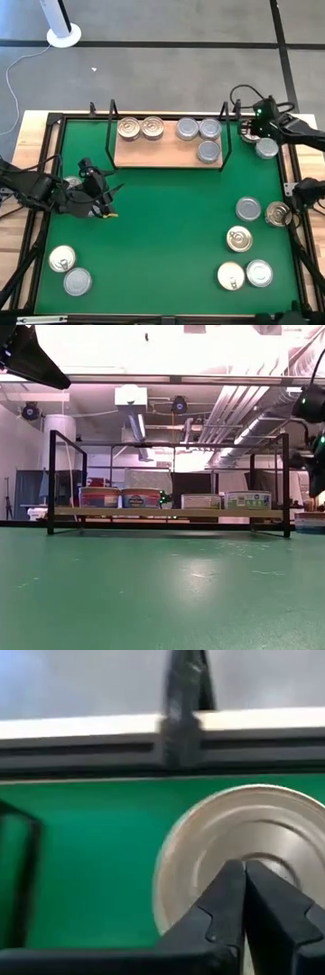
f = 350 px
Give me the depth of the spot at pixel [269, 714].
19.6 cm.
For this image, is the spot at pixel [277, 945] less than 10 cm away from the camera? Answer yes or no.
Yes.
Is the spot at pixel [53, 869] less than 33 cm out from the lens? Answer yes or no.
Yes.
